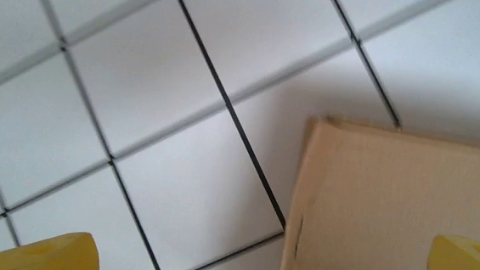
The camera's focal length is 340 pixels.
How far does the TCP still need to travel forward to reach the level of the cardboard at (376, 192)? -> 11.8 cm
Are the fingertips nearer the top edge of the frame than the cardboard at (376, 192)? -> No
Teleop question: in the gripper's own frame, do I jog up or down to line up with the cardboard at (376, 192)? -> Down
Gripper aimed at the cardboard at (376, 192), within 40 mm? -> No
